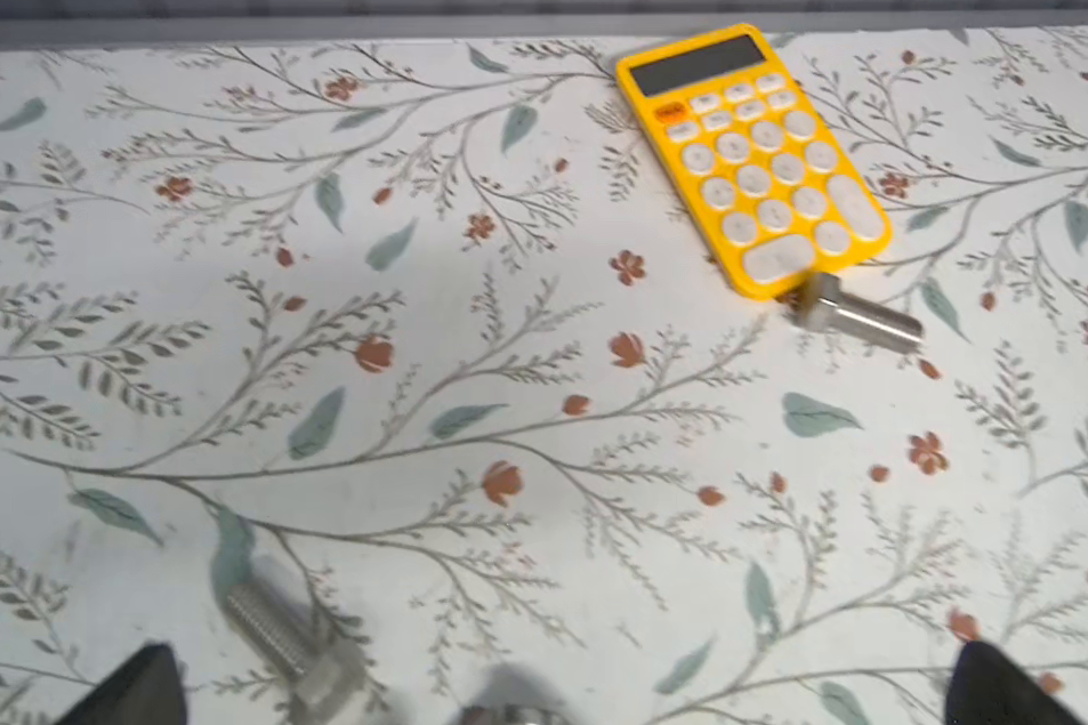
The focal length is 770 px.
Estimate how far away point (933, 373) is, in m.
0.332
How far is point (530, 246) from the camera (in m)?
0.353
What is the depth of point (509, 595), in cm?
27.3
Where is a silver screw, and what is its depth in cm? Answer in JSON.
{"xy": [322, 673], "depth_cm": 23.9}
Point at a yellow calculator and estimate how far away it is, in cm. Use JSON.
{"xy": [771, 187], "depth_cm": 36.5}
